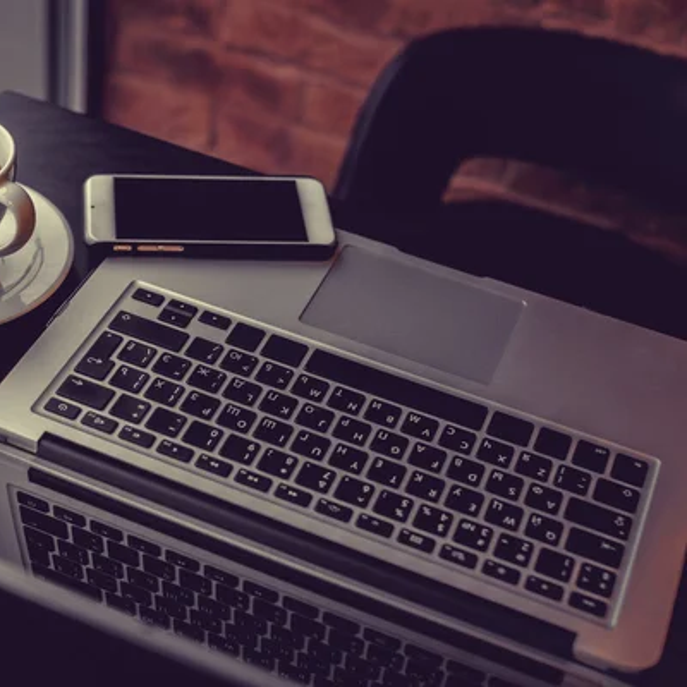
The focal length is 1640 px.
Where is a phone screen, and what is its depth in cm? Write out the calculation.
Position in the image: (208, 210)
Edges: (115, 206), (303, 213)
Span in pixels = √((303 - 115)² + (213 - 206)²) = 188 px
Real span ≈ 10.0 cm
Distance = focal length · real span / span in pixels = 1640 · 10.0 / 188 = 87.2 cm
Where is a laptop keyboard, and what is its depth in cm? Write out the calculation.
Position in the image: (361, 449)
Edges: (83, 351), (629, 541)
Span in pixels = √((629 - 83)² + (541 - 351)²) = 578 px
Real span ≈ 27.1 cm
Distance = focal length · real span / span in pixels = 1640 · 27.1 / 578 = 76.9 cm
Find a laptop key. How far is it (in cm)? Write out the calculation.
Position in the image: (150, 330)
Edges: (112, 320), (184, 342)
Span in pixels = √((184 - 112)² + (342 - 320)²) = 75 px
Real span ≈ 3.7 cm
Distance = focal length · real span / span in pixels = 1640 · 3.7 / 75 = 80.9 cm
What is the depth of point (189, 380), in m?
0.789
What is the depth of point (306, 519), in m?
0.738
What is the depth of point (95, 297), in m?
0.830
